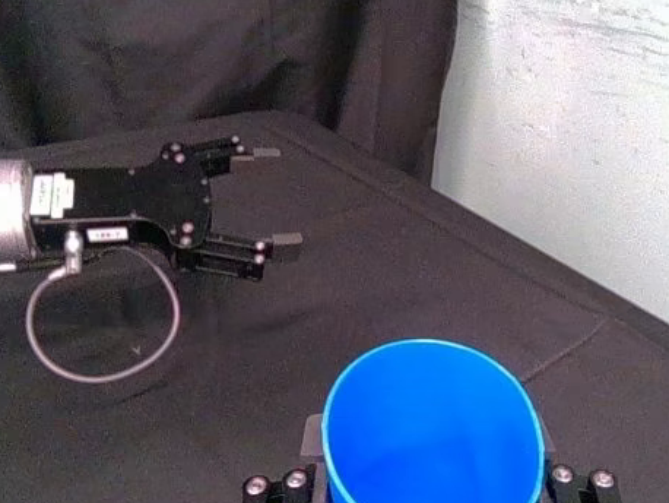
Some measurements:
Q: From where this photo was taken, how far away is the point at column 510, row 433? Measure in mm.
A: Estimated at 165 millimetres.
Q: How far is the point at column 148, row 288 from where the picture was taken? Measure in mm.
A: Estimated at 479 millimetres.
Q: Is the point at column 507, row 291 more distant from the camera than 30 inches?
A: no
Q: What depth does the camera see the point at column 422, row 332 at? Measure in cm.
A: I'd say 43.6 centimetres.
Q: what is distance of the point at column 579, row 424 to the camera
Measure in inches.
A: Maybe 14.1 inches.
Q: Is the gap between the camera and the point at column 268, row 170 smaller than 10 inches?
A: no
